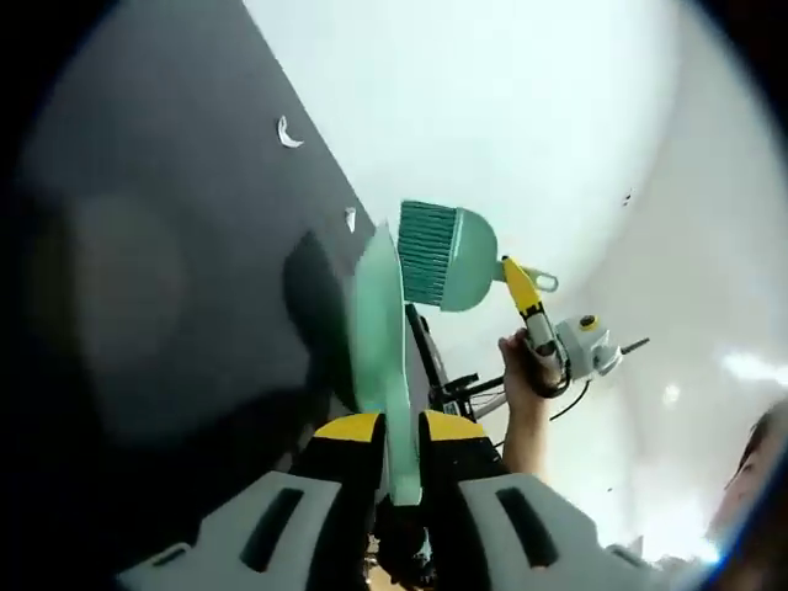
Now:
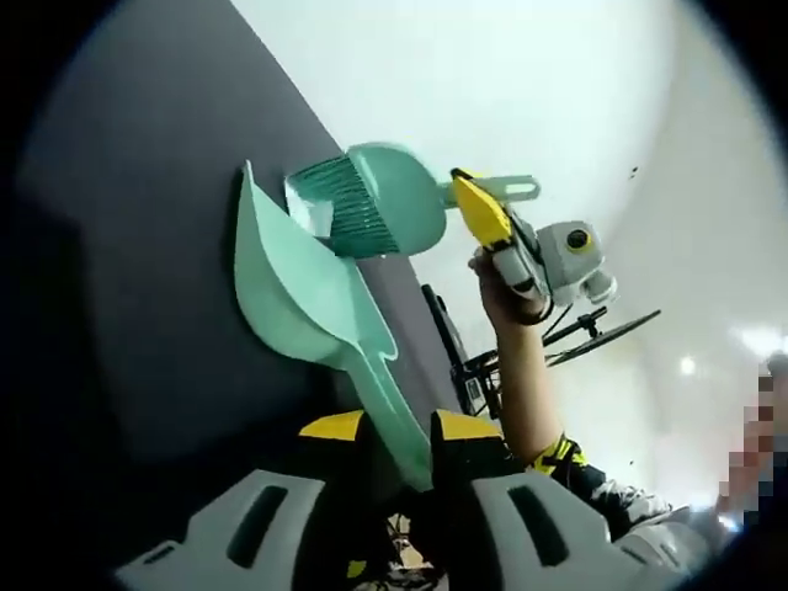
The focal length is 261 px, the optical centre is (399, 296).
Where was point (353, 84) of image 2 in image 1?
[353, 93]
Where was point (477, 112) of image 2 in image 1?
[473, 131]
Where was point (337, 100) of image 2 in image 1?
[335, 107]
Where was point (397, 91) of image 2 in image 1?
[395, 104]
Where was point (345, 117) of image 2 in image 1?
[341, 126]
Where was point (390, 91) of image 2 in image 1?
[389, 103]
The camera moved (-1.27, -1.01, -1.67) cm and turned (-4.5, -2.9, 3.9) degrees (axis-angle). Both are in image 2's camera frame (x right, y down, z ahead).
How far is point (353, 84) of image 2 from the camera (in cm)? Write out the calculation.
Same point in image 1: (353, 93)
Lens distortion: too large to triangulate
Depth by eye ≈ 45.1 cm
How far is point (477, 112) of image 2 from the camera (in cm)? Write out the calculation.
Same point in image 1: (473, 131)
Lens distortion: too large to triangulate
Depth by eye ≈ 60.0 cm
